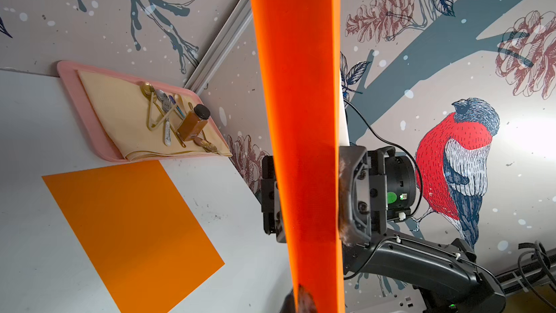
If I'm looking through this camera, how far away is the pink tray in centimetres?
47.4
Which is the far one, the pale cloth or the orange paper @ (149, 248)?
pale cloth
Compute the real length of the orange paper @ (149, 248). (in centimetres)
29.1
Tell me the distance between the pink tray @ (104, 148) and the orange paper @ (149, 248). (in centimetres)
22.5
